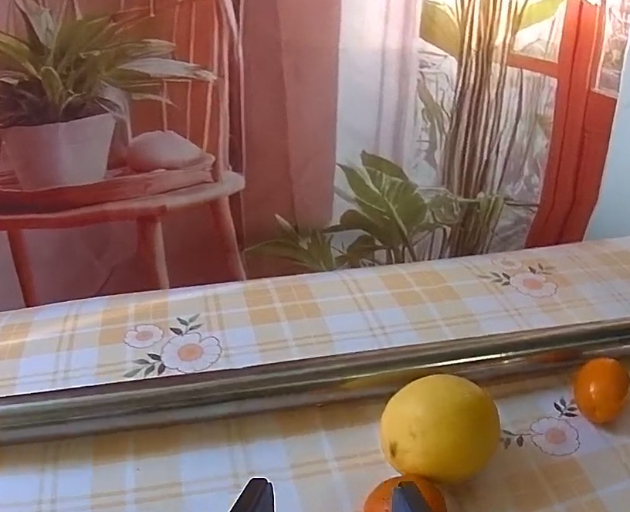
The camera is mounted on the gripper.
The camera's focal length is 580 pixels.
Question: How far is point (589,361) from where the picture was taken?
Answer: 344 millimeters.

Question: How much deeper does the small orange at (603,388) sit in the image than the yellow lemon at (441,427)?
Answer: 49 millimeters.

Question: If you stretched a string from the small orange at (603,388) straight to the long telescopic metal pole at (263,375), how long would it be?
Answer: 195 millimeters.

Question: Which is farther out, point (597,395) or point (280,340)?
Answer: Point (280,340).

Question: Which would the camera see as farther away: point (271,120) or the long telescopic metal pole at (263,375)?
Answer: Point (271,120).

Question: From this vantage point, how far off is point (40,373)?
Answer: 340 millimeters.

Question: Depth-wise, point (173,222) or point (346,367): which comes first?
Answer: Point (346,367).

